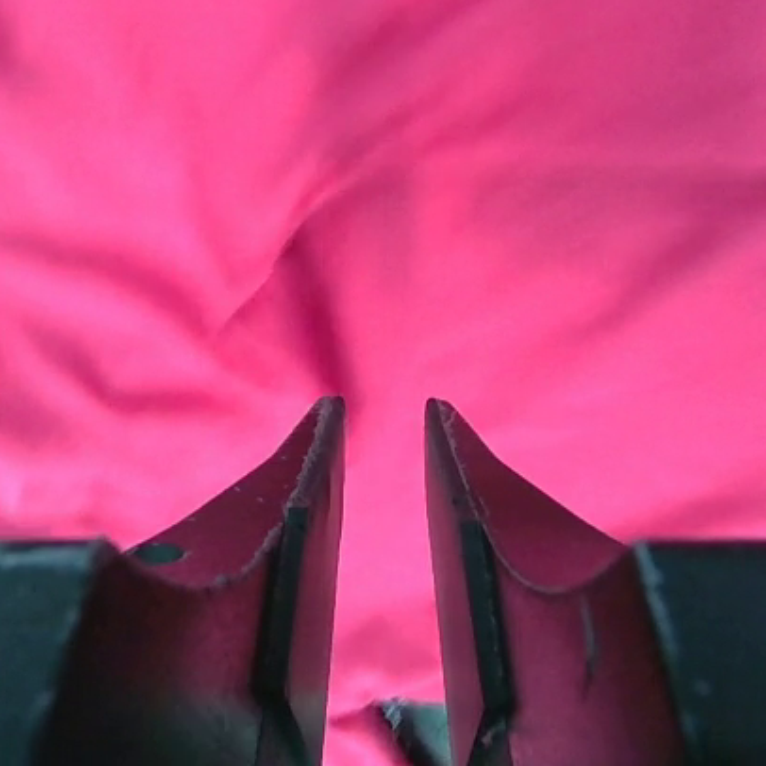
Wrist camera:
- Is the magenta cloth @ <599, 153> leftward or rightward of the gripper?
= right
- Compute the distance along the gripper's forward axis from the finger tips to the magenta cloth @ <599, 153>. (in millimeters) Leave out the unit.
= 53
